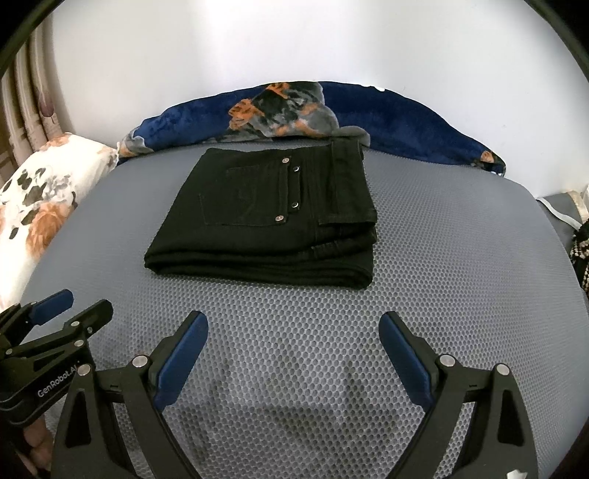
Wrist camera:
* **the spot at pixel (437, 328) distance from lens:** 182 millimetres
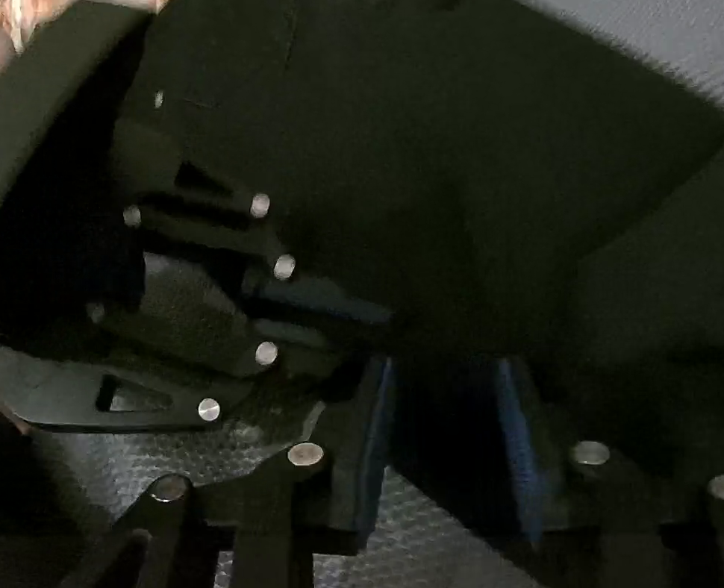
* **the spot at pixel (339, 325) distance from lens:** 159 millimetres
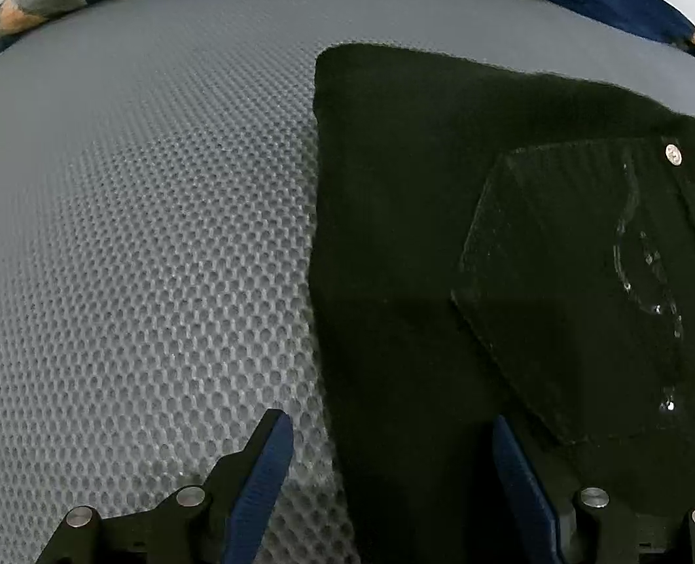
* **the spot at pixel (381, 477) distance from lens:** 114 millimetres
